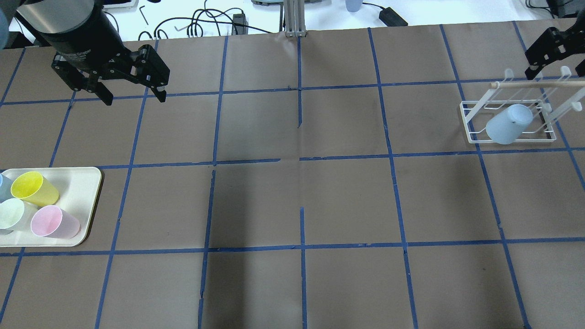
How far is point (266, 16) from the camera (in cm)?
122.7
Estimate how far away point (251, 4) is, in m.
1.247
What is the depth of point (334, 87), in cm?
98.0
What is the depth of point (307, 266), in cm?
76.6
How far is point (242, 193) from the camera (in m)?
0.854
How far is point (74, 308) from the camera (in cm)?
75.8
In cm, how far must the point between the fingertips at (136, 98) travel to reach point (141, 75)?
7.6
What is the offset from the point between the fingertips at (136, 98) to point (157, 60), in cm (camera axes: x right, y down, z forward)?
6.6, -4.0, -7.1
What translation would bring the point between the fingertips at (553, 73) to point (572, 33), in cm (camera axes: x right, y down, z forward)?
-4.3, -3.7, -9.1
